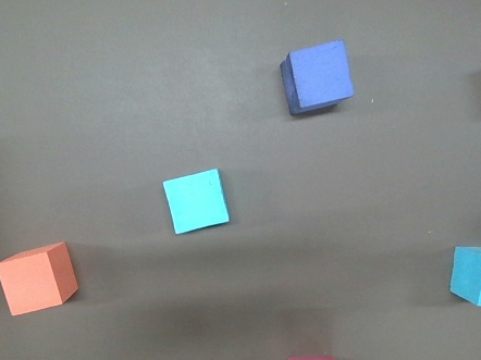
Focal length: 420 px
Question: With x counting up from the image's left edge, would assigning the orange cube at (37, 277)'s x to the blue block at (195, 200) by mistake give an x that is too small or too large?
Answer: too small

Question: Moving the center of a region of interest from the blue block at (195, 200) over to the orange cube at (37, 277), is the horizontal move to the left or right?
Answer: left

